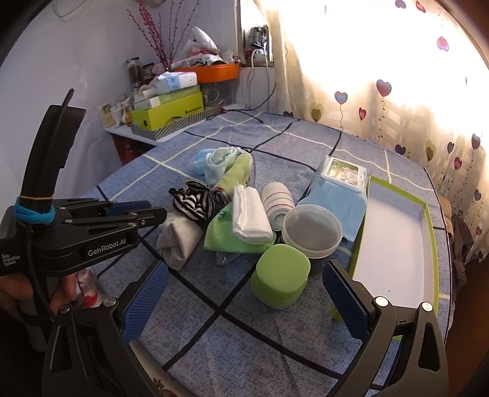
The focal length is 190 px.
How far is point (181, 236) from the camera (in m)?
0.219
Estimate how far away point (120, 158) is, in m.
1.022
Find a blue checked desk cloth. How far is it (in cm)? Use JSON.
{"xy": [245, 349], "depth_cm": 15.6}
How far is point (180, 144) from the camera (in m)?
0.493
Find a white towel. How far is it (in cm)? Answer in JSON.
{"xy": [252, 228], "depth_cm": 20.4}
